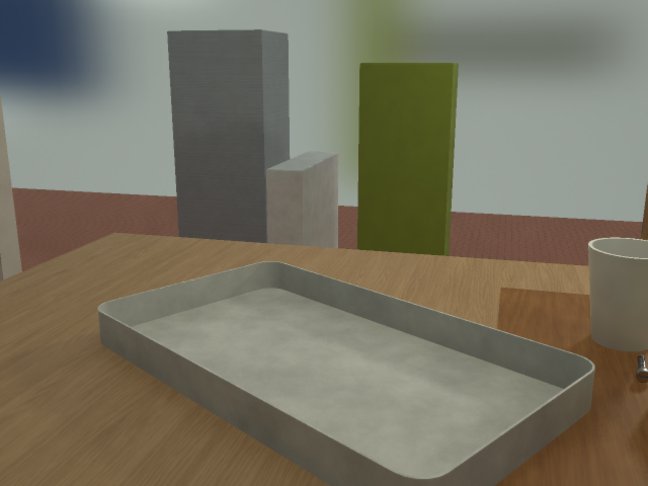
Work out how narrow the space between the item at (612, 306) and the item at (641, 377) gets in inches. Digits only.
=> 0.9
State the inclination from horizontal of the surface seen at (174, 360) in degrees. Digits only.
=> 90
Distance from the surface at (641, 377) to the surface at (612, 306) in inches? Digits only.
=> 3.0
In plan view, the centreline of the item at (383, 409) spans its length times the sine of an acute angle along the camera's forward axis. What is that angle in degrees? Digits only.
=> 46
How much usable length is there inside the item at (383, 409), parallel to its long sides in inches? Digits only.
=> 15.4
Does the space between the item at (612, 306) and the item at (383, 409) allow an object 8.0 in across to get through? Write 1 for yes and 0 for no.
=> 0
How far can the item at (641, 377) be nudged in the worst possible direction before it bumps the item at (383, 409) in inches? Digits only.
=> 2.4
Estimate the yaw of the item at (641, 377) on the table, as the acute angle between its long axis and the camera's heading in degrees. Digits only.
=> 22
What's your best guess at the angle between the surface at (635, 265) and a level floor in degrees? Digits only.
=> 83
